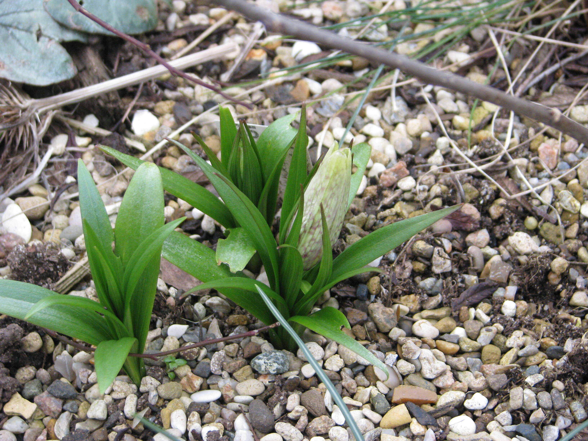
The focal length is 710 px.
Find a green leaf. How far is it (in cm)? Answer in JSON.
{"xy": [130, 240], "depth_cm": 27.8}
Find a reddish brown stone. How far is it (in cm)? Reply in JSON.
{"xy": [413, 395], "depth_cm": 29.1}
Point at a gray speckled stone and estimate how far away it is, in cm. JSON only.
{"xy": [271, 362], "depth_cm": 29.5}
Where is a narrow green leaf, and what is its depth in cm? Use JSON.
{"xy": [183, 189], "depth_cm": 30.5}
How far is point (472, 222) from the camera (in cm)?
35.3
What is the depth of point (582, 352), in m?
0.294
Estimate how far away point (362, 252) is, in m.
0.288
